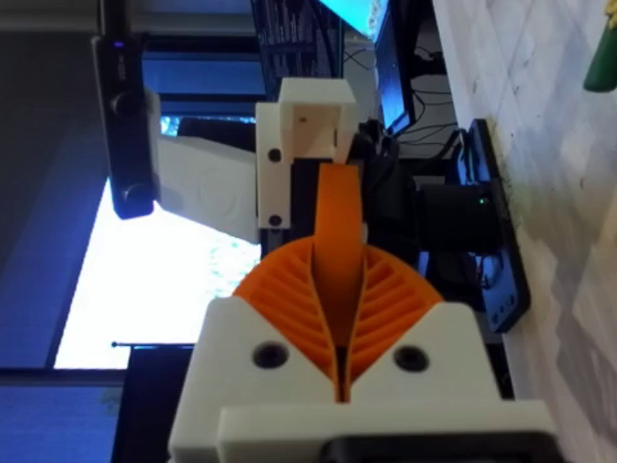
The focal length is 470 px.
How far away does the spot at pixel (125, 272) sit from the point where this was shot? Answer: About 248.7 centimetres
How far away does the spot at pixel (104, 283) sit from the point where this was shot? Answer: About 245.2 centimetres
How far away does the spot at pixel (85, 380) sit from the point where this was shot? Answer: About 213.1 centimetres
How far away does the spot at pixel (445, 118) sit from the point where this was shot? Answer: About 241.1 centimetres
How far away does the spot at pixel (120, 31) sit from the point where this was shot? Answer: About 26.7 centimetres
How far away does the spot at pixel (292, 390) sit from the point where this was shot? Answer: About 10.5 centimetres
